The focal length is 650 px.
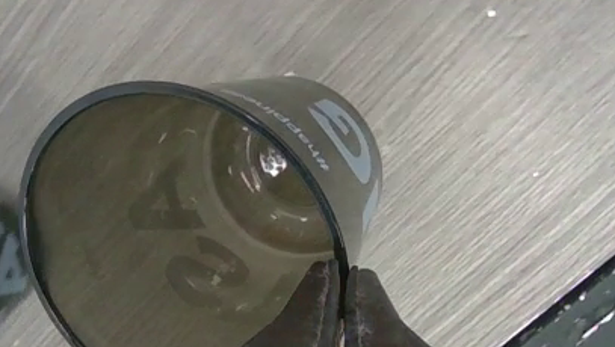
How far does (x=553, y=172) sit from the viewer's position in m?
0.302

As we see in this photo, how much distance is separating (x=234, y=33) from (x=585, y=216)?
0.187 meters

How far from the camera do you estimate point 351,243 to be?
14.8cm

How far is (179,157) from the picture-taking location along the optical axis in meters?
0.190

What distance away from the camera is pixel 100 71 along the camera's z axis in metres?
0.316

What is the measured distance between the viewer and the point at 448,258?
0.318 metres

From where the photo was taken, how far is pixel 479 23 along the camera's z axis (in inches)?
11.44

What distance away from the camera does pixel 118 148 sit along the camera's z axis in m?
0.172

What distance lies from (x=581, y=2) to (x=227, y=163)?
0.597 feet

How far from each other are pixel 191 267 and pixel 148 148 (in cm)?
3.6

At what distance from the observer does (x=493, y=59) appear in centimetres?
29.3

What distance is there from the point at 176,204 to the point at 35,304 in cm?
20.0

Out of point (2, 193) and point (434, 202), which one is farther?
point (2, 193)

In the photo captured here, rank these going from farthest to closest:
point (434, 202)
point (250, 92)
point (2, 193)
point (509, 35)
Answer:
1. point (2, 193)
2. point (434, 202)
3. point (509, 35)
4. point (250, 92)

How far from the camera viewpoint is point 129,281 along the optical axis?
0.176 meters

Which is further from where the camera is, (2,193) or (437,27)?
(2,193)

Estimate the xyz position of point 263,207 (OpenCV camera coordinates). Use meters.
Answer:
(-0.013, 0.011, 0.204)

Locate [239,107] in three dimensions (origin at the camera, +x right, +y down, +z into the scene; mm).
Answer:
(-15, -14, 147)

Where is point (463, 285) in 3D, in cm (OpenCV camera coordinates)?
(7.9, 5.6, 32.1)

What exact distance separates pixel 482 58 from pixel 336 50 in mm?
67

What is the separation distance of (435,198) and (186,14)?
0.474 ft

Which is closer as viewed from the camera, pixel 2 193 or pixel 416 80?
pixel 416 80

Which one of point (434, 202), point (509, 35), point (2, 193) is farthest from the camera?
point (2, 193)
